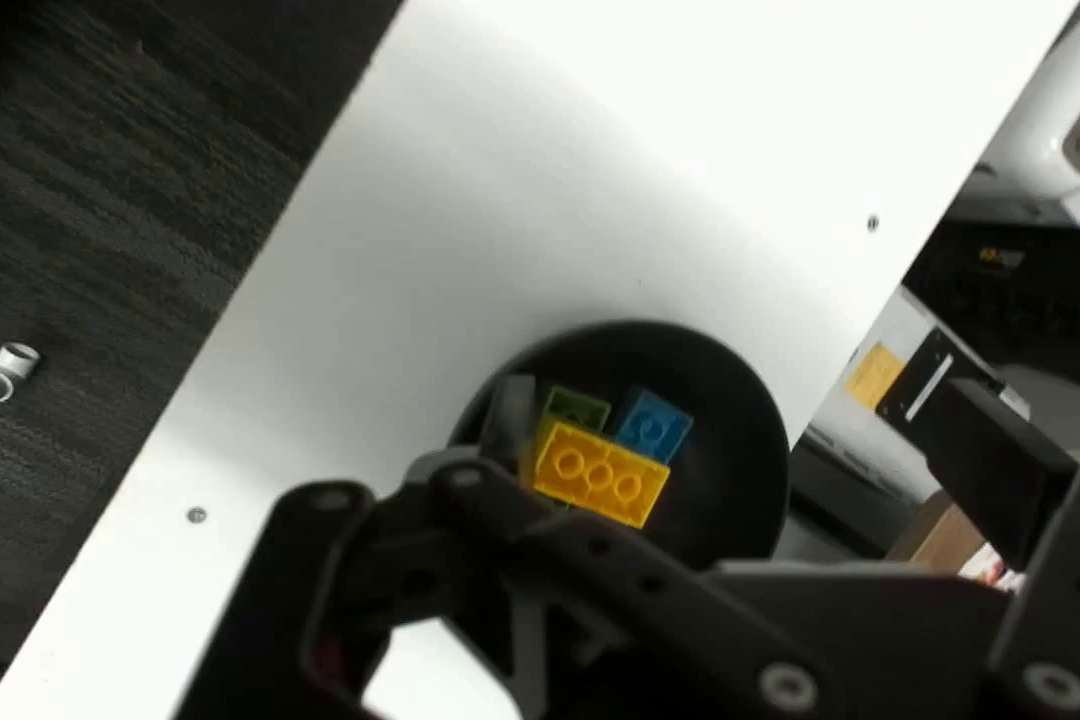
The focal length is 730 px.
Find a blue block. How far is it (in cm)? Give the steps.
Position in the image: (654, 427)
Edge pixels: (621, 411), (684, 442)
Span in pixels = √((684 − 621)² + (442 − 411)²) = 70 px
Physical span ≈ 3.7 cm
Depth = focal length × physical span ÷ span in pixels = 730 × 3.7 ÷ 70 = 38.6 cm
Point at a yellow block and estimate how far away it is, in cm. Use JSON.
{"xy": [603, 478], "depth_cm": 33.5}
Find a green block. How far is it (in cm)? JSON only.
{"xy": [576, 409], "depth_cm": 34.6}
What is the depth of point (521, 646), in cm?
9.9
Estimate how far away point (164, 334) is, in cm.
102.7
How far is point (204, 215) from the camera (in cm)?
100.5
